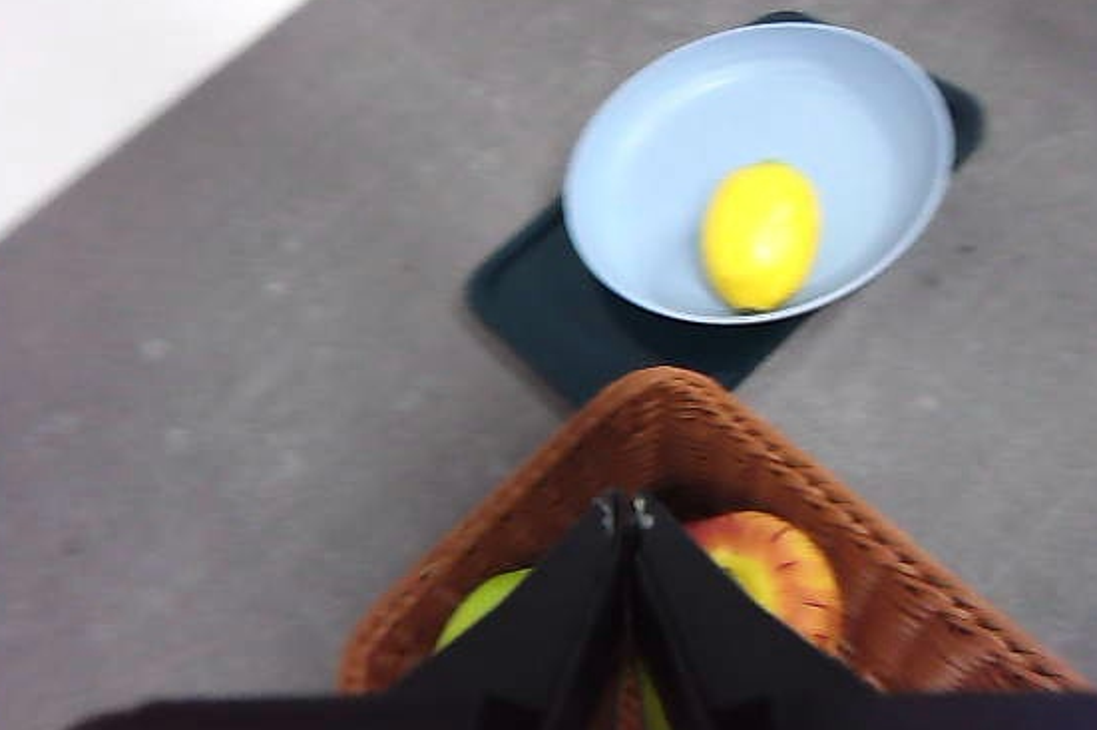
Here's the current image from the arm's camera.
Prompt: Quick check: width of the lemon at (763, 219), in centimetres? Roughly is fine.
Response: Around 6 cm across.

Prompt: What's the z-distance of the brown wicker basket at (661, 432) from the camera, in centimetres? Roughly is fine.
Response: Looks like 41 cm.

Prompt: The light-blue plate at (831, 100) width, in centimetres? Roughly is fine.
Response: About 21 cm.

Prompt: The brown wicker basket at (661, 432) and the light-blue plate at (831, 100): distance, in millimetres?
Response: Approximately 239 mm.

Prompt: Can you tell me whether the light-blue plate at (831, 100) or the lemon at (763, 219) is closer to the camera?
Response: The lemon, by the look of it.

